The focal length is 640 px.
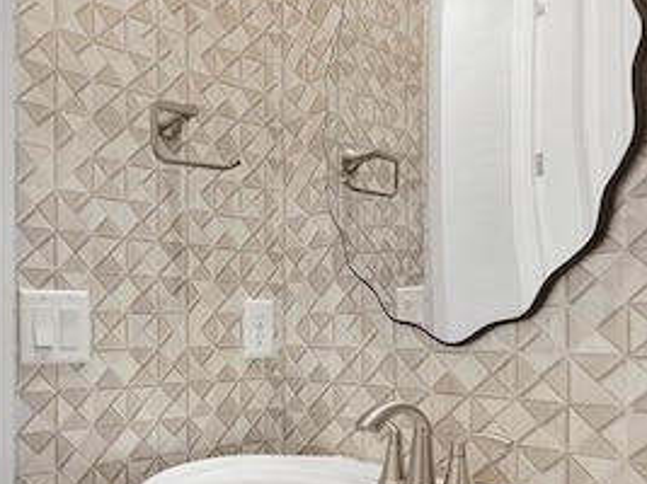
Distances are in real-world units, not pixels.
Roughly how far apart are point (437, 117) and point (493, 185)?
15cm

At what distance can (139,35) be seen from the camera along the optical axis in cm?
114

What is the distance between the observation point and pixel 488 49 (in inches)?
45.2

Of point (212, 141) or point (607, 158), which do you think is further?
point (212, 141)

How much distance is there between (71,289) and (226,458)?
1.30 feet

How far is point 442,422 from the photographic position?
111 cm

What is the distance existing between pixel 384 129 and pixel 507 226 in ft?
0.96

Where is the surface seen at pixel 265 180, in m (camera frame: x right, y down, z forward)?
(-0.13, -0.12, 1.33)

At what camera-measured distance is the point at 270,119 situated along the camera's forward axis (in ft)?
4.44

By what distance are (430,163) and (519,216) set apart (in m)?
0.19

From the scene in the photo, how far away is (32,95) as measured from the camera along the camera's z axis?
0.98 meters

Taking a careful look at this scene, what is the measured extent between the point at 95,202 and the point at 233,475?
0.51 m

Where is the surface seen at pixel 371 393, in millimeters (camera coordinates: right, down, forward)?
(80, 283, 1201)

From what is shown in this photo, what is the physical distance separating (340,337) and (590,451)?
0.46 m

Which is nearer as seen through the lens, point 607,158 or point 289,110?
point 607,158

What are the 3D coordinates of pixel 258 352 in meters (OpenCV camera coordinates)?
(-0.14, 0.22, 1.27)

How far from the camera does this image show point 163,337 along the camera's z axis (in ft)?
3.64

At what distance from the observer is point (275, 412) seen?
4.30ft

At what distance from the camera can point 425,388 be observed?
1138 mm

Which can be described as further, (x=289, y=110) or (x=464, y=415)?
(x=289, y=110)

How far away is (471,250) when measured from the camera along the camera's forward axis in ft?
3.67
